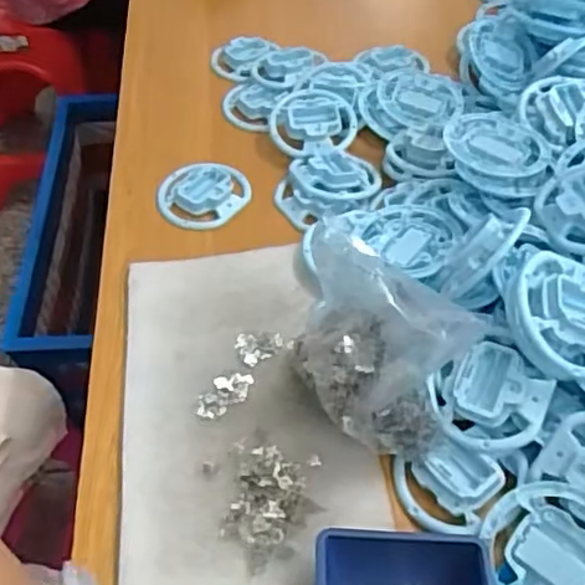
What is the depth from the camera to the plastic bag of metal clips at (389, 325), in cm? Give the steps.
Opposite edges: (305, 237), (471, 349)
Physical size parallel to the image plane: about 17.6 cm
Apparent size = sqrt((471 - 305)^2 + (349 - 237)^2) = 200 px
Focal length: about 730 px
Depth = focal length * physical size / apparent size = 730 * 17.6 / 200 = 64.2 cm
